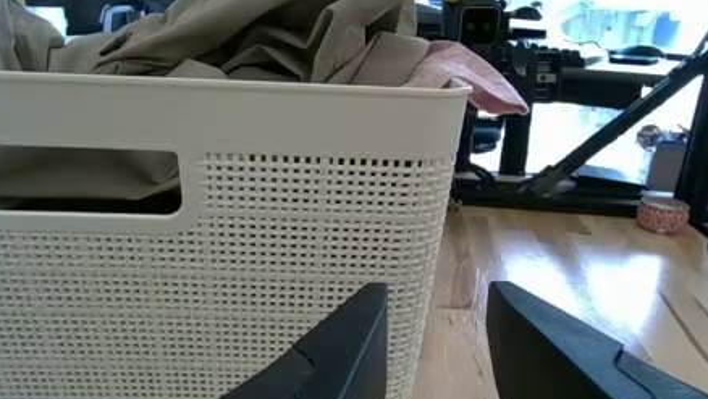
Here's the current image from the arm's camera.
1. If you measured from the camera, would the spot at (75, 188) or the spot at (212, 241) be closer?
The spot at (212, 241).
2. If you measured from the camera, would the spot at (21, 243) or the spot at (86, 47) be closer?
The spot at (21, 243).
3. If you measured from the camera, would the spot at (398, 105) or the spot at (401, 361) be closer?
The spot at (398, 105).
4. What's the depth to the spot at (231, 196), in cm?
20.6 cm.
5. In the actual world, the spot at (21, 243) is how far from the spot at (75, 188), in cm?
4.6 cm.
